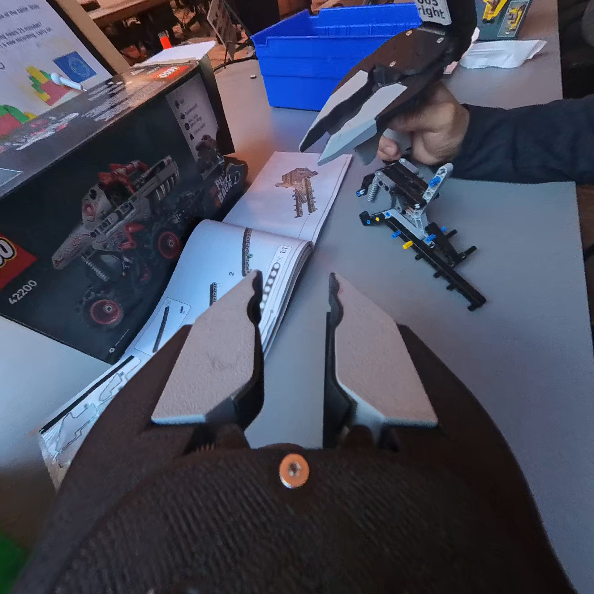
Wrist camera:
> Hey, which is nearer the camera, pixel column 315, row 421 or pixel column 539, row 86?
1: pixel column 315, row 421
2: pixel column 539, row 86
1
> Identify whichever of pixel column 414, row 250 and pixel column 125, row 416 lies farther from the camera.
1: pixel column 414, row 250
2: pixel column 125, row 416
1
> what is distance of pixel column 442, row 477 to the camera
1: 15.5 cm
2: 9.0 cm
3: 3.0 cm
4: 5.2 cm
4
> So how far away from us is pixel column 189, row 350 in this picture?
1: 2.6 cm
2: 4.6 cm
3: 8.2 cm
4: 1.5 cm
3
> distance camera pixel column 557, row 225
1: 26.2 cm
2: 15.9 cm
1
